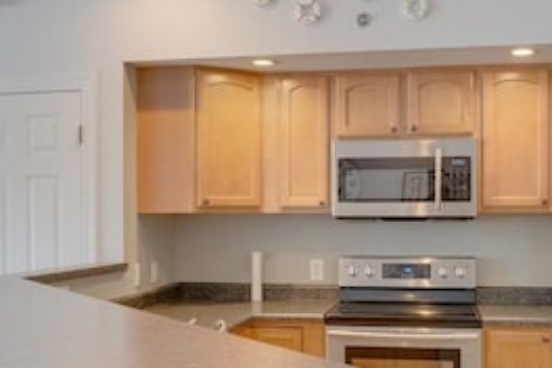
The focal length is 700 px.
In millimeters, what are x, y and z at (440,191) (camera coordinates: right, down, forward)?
(900, 43, 3805)

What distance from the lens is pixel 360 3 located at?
3542 mm

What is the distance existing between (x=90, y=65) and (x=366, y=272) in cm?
195

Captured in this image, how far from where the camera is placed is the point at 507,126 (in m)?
3.80

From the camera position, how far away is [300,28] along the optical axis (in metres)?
3.60

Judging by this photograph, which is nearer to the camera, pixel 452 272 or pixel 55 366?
pixel 55 366

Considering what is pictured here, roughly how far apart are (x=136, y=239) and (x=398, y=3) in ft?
6.12

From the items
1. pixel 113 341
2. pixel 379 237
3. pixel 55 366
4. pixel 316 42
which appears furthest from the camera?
pixel 379 237

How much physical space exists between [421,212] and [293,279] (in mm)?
975

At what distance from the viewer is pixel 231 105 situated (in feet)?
13.1

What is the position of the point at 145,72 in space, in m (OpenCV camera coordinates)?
(-0.72, -0.61, 3.96)

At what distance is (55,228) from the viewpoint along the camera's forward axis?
12.5ft

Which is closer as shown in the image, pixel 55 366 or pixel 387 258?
pixel 55 366

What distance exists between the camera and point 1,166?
3900 millimetres

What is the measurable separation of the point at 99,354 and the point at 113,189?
99.4 inches

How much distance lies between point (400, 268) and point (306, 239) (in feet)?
2.03

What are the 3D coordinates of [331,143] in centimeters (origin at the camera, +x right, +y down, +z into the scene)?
(32, -23, 398)

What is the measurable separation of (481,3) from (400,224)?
4.63 ft

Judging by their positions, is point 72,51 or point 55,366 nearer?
point 55,366

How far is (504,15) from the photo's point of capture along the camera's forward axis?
3374mm

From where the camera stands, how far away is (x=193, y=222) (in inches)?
177

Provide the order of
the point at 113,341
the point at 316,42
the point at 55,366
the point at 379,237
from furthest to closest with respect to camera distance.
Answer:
the point at 379,237 > the point at 316,42 > the point at 113,341 > the point at 55,366

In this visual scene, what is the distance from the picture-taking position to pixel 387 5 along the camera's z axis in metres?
3.52
